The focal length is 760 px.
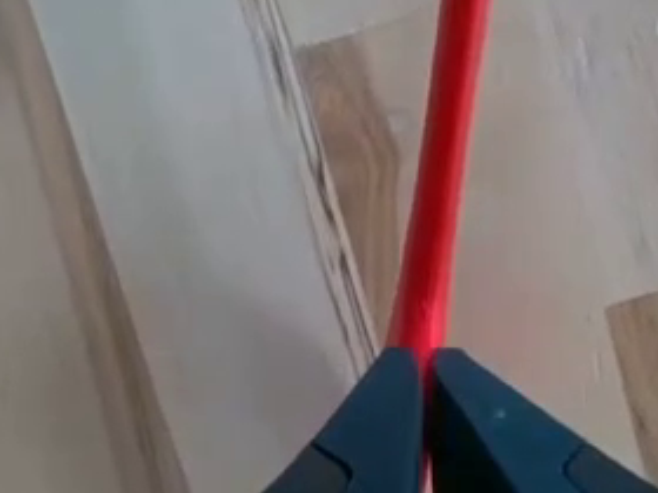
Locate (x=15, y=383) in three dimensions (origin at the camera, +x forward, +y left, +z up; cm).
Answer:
(14.7, 6.0, -2.6)

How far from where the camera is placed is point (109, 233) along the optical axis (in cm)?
14.4

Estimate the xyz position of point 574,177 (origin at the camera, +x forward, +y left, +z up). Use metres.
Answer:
(0.142, -0.046, 0.013)

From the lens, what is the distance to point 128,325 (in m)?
0.15

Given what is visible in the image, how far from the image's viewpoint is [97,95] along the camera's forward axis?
0.14m

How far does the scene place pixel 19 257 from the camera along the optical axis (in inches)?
5.70

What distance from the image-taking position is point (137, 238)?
14.4 centimetres

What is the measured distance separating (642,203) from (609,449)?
4.9 cm

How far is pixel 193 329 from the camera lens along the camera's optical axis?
146 millimetres

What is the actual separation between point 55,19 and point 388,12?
0.06m

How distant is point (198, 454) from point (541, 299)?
72 millimetres

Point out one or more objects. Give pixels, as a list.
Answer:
- red utensil (461, 102)

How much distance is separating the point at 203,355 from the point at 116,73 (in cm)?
5.5

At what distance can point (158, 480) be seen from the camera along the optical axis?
0.489 feet

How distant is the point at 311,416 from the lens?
0.484ft
